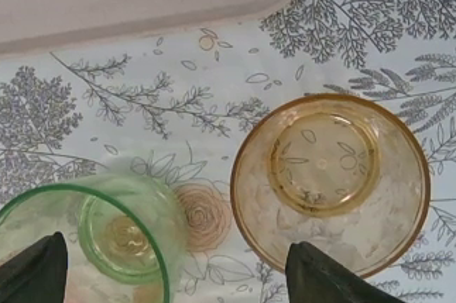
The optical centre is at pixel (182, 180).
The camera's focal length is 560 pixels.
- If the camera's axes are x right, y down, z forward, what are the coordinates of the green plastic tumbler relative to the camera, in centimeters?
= (-3.1, 5.3, 31.3)
